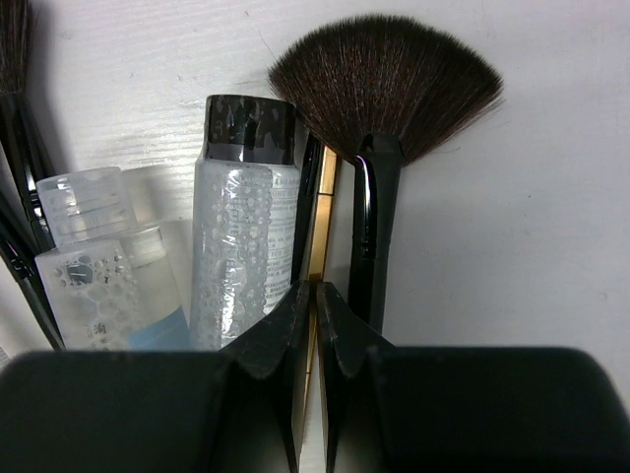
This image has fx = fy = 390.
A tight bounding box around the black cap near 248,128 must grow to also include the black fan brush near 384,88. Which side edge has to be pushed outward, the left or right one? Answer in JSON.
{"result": "right"}

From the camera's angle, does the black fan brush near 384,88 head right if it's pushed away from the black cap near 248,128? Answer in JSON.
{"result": "yes"}

